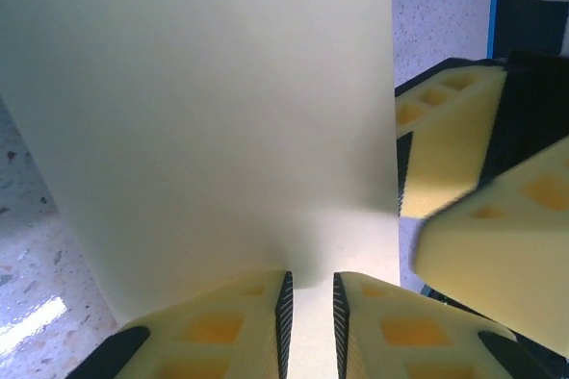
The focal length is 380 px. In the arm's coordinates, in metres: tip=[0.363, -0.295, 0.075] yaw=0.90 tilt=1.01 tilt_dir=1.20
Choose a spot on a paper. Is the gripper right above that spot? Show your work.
Paper: pixel (212, 93)
Spot straight below the gripper: (268, 270)
Error right in the image ≈ -0.012 m
Error up in the image ≈ 0.048 m
Image right, in the arm's axes = (cos(yaw), sin(yaw)) = (cos(0.90), sin(0.90)) = (0.622, 0.783)
Image up, in the arm's axes = (-sin(yaw), cos(yaw)) = (-0.783, 0.622)
Move = error right × image right + error up × image up = -0.012 × (0.622, 0.783) + 0.048 × (-0.783, 0.622) = (-0.045, 0.020) m
Target = tip + move = (0.363, -0.295) + (-0.045, 0.020) = (0.318, -0.275) m
Length of the move = √((-0.045)² + 0.020²) = 0.049 m
Lined up (within 0.02 m)? 0.049 ≥ 0.02, so no
